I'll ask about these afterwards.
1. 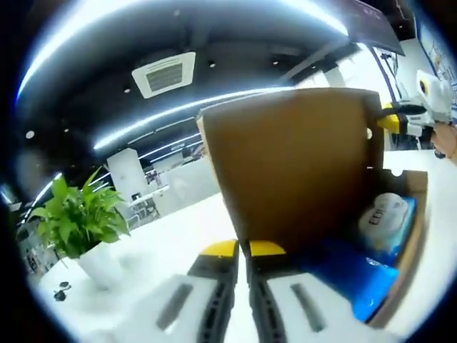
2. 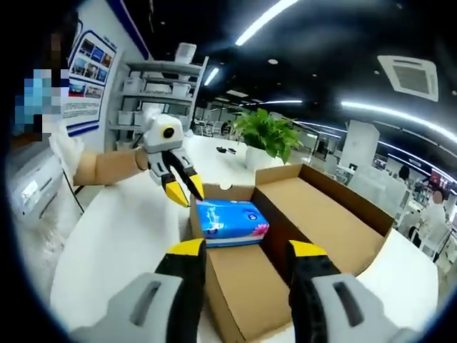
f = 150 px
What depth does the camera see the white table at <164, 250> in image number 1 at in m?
0.41
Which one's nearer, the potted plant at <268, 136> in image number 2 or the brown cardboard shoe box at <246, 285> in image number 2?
brown cardboard shoe box
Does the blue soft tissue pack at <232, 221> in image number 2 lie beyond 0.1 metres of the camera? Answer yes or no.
Yes
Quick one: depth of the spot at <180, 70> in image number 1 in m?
1.84
